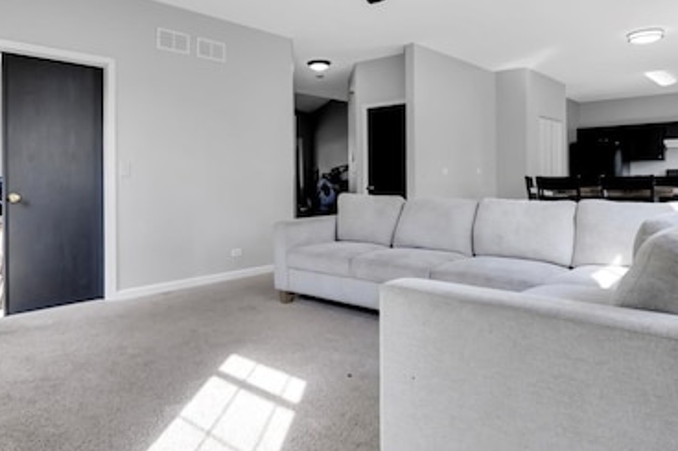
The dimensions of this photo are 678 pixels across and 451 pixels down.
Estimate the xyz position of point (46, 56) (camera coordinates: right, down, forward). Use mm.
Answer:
(-2334, -1358, 3644)

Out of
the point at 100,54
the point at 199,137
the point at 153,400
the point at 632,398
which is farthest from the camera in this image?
the point at 199,137

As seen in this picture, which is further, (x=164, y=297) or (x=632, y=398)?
(x=164, y=297)

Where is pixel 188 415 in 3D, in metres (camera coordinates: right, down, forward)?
(-0.65, 0.80, 2.12)

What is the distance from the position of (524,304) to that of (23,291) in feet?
12.5

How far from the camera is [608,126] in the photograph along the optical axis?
34.2 ft

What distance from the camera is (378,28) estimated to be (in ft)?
17.5

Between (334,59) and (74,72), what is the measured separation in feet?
12.1

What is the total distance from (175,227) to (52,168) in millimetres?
1152

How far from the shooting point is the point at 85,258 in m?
4.00

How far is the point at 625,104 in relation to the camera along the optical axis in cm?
1022

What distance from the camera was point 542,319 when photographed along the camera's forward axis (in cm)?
125

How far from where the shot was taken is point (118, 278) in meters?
4.08

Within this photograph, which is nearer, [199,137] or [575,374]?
[575,374]

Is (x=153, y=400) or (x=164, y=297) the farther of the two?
(x=164, y=297)

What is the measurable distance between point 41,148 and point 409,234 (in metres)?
3.02

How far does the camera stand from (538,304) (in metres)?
1.28

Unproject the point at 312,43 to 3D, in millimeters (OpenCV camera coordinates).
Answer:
(-339, -2251, 5753)

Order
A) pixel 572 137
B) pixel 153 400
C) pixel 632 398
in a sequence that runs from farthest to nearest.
pixel 572 137, pixel 153 400, pixel 632 398

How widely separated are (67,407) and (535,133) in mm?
7450

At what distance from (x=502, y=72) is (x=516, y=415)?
24.4 ft

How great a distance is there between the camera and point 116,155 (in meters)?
4.00

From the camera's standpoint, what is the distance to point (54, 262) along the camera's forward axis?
3839 mm
